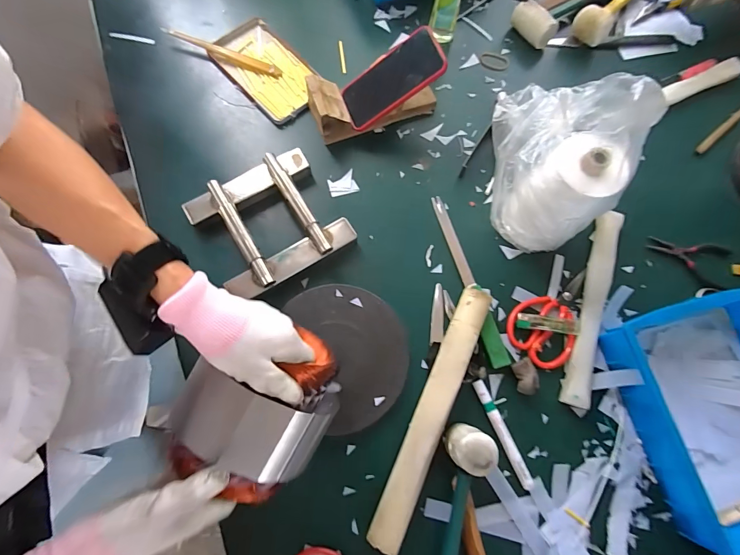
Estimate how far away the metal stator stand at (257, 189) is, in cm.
54.9
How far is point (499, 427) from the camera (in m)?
0.48
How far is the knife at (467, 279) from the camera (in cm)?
55.3
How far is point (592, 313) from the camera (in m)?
0.53
